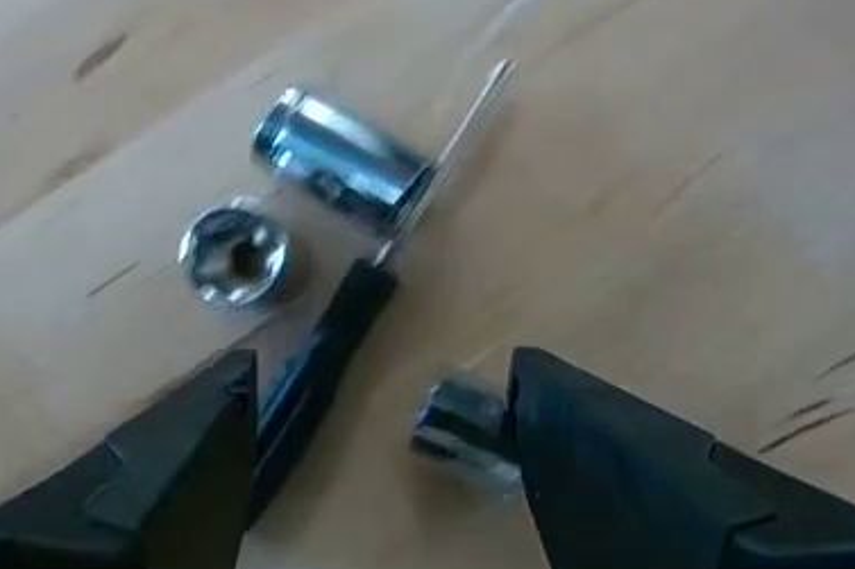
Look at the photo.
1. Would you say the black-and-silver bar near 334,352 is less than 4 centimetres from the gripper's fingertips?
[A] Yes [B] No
[A]
